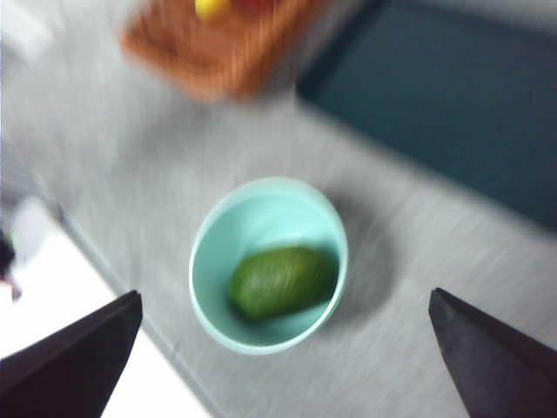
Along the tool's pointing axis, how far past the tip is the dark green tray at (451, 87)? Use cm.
23.7 centimetres
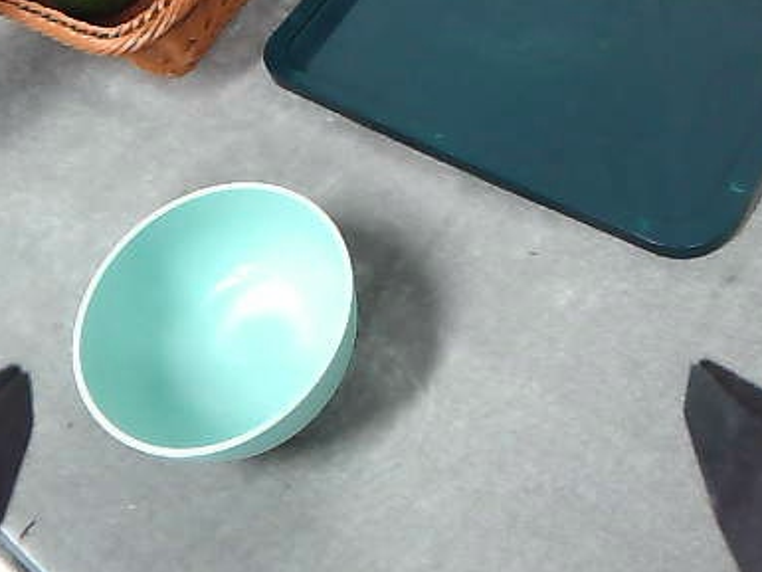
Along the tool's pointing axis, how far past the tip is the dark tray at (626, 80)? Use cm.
31.5 centimetres
